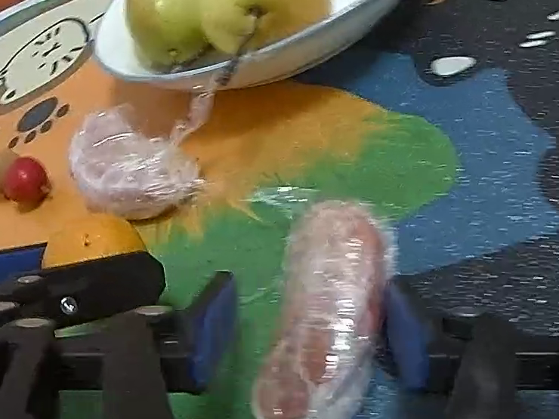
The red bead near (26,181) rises 0.022 metres from the table.
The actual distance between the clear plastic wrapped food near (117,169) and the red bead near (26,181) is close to 0.076 metres.
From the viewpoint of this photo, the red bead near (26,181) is 0.272 metres away.
